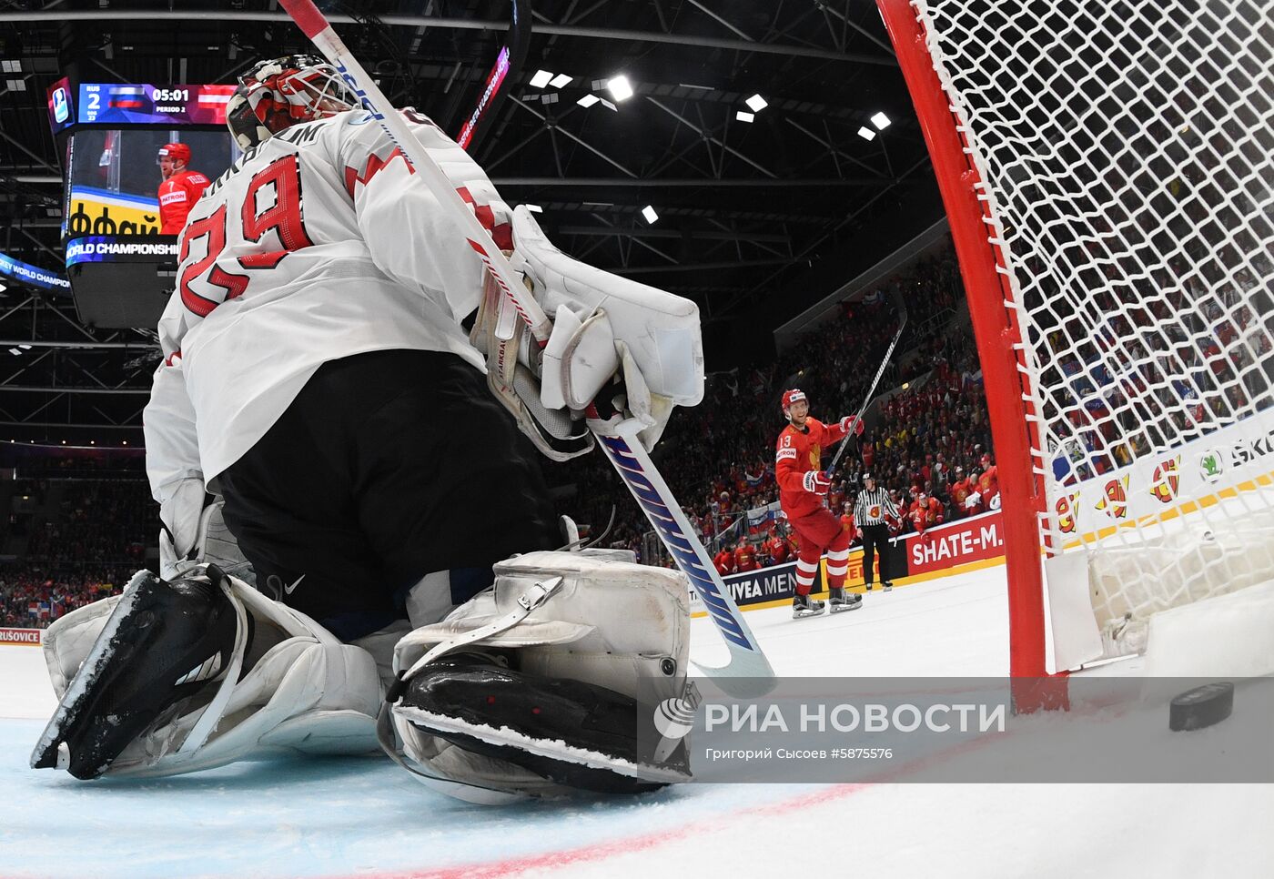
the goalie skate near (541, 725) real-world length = 1.1 feet
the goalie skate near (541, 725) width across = 0.4 feet
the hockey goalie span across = 2.7 feet
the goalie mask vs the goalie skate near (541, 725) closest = the goalie skate
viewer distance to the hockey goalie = 6.9 feet
